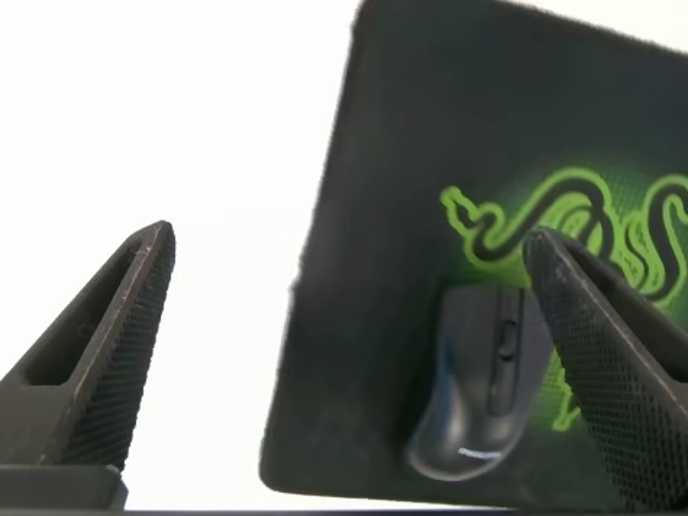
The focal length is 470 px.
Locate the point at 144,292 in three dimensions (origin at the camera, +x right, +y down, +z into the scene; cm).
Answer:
(-4.3, 0.7, 9.8)

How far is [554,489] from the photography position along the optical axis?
276 millimetres

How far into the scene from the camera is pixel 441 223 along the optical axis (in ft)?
0.72

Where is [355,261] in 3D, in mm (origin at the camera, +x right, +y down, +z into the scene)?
(5, 2, 215)

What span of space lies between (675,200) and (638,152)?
0.112 ft

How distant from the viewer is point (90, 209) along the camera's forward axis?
187 millimetres

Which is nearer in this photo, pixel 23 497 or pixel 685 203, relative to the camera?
pixel 23 497

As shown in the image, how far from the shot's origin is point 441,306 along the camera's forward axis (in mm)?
223

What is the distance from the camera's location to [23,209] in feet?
0.60

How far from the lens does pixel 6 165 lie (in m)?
0.18

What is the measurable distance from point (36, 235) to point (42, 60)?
0.07m

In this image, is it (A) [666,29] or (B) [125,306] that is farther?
(A) [666,29]

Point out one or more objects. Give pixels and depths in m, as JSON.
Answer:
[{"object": "mouse", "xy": [481, 381], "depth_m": 0.208}]

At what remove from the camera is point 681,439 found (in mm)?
73

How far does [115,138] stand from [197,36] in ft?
0.17

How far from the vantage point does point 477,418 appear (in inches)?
8.24

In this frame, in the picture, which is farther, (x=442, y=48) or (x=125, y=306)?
(x=442, y=48)

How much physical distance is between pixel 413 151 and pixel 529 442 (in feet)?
0.57
